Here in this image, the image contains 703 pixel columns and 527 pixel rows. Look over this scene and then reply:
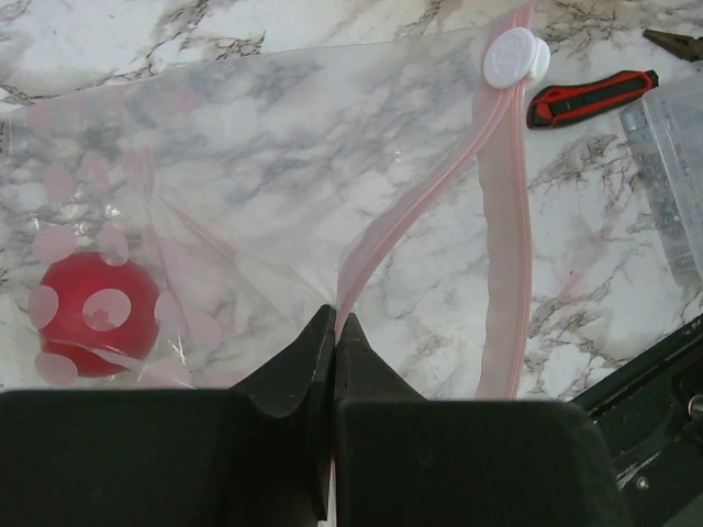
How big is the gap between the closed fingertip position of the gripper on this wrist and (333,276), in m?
0.22

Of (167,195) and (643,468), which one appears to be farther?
(643,468)

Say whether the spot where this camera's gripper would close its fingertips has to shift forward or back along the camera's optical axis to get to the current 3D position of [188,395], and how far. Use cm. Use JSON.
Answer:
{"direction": "back", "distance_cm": 11.5}

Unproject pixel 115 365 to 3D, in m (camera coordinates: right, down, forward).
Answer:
(-0.174, 0.070, 0.311)

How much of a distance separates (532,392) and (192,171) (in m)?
0.36

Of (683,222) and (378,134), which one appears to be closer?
(378,134)

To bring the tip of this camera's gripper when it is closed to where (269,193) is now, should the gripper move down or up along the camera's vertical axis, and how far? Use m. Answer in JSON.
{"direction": "up", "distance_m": 0.081}

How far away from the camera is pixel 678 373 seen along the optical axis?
0.43 m

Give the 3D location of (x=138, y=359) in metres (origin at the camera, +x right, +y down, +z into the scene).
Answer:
(-0.162, 0.068, 0.321)

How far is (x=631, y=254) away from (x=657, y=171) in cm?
8.9

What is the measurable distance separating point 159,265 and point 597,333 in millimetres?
404

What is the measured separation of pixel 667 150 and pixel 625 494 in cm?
33.5

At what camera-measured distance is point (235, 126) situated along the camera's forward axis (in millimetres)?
358

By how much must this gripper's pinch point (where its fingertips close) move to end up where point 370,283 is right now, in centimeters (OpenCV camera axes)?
(2.0, -0.6, 22.2)

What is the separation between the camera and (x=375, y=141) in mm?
384

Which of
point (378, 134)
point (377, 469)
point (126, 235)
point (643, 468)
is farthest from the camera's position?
point (643, 468)

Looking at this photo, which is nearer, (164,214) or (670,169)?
(164,214)

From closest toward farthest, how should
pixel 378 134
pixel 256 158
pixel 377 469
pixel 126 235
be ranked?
1. pixel 377 469
2. pixel 126 235
3. pixel 256 158
4. pixel 378 134

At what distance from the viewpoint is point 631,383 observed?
0.42 m

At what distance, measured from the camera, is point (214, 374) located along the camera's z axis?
338mm

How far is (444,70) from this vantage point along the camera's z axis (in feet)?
1.33

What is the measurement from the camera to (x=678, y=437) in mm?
424

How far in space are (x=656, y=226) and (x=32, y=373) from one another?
0.58m

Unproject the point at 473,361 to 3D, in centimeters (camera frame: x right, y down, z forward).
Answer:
(10.8, 8.4, 38.6)

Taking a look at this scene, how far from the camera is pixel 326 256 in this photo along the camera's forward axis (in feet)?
1.20

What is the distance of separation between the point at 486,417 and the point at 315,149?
0.36 m

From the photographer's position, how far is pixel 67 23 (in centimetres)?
33.7
